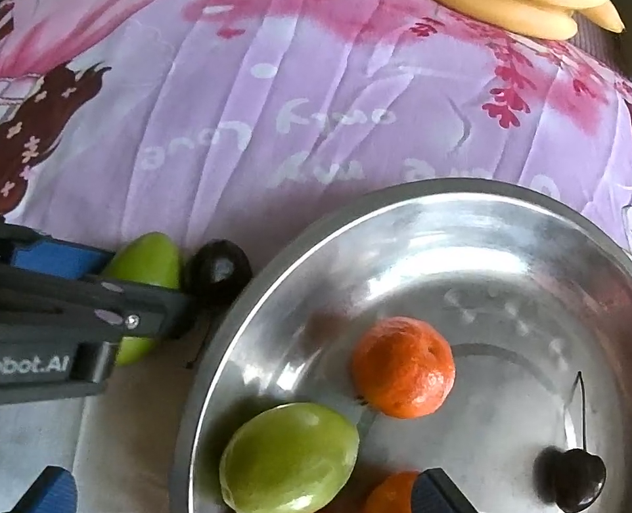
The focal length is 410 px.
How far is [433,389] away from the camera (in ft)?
0.418

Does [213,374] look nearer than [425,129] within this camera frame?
Yes

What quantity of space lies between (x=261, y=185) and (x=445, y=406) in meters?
0.125

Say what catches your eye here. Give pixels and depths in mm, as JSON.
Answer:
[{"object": "steel bowl", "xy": [364, 210], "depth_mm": 146}, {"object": "dark fruit", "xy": [216, 269], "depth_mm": 152}, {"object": "cherry", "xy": [574, 480], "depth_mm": 125}]

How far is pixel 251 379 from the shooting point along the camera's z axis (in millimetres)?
136

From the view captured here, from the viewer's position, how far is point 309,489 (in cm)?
11.0

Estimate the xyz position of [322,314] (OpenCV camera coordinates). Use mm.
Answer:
(3, 22, 154)

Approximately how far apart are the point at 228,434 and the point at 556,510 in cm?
15.3

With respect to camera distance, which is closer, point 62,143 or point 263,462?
point 263,462

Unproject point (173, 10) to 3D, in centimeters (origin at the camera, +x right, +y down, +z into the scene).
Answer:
(-9.0, -18.6, 24.3)

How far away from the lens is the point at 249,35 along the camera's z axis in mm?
227

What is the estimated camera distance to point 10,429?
0.136 m

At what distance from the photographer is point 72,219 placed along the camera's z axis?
0.586 feet

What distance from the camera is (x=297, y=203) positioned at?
18.2cm

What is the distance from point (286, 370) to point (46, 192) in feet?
0.535

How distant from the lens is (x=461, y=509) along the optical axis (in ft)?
0.253

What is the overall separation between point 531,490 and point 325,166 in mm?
174

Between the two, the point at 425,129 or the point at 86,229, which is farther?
the point at 425,129
